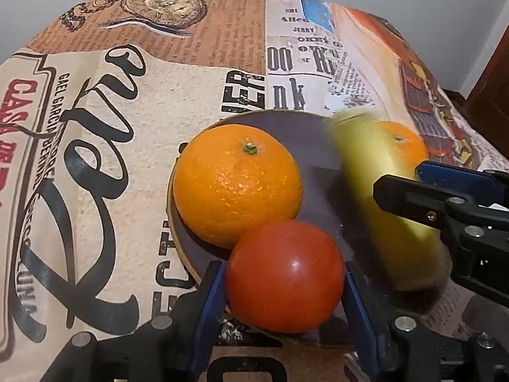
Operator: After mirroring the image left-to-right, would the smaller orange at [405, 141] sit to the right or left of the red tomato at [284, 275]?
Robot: left
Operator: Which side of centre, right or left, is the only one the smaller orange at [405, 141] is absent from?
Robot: left
